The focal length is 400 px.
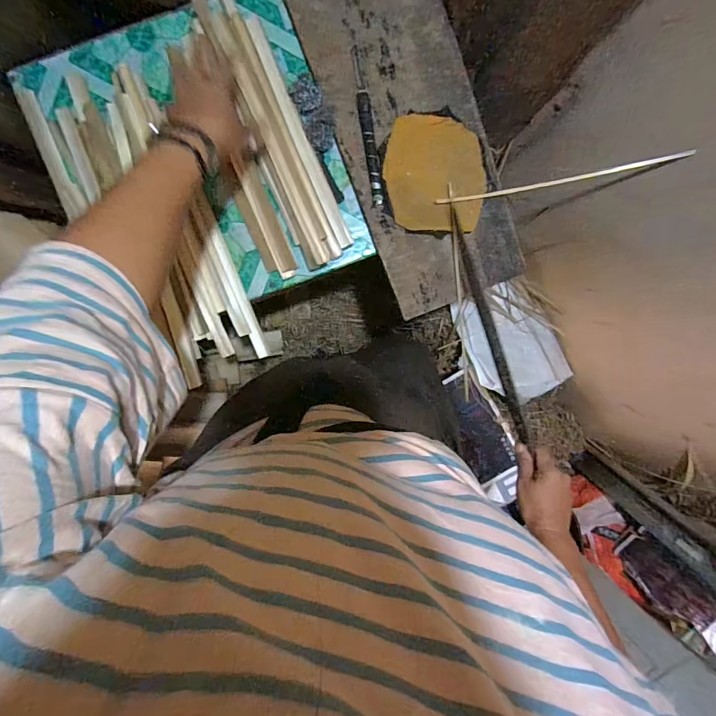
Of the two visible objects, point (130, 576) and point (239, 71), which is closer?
point (130, 576)

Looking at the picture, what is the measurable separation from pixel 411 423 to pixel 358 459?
33.80 inches

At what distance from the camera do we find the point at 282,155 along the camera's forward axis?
554mm

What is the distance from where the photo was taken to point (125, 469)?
23.9 centimetres

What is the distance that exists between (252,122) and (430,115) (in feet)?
0.837

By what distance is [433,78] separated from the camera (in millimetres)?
578

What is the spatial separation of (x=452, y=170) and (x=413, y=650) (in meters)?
0.589

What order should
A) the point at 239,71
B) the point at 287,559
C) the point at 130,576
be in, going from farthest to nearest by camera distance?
1. the point at 239,71
2. the point at 287,559
3. the point at 130,576

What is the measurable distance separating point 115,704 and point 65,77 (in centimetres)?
73.9

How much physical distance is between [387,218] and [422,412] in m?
0.647

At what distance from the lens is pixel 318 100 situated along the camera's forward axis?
56.5 cm

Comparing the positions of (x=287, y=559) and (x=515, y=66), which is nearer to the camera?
(x=287, y=559)

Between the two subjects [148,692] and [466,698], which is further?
[466,698]

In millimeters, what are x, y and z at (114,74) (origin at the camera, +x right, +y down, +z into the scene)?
(-335, -391, 548)

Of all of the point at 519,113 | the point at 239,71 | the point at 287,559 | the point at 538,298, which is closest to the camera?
the point at 287,559

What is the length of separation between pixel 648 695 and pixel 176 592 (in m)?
0.253

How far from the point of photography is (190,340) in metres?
0.594

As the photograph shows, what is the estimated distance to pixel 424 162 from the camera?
58.4 centimetres

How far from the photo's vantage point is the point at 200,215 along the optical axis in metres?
0.573

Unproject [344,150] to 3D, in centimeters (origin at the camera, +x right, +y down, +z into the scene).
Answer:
(-1.9, -30.4, 58.2)

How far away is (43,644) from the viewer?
127mm

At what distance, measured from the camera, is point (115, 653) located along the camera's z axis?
13.4 centimetres

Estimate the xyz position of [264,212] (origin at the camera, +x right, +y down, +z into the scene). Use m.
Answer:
(-0.136, -0.213, 0.580)
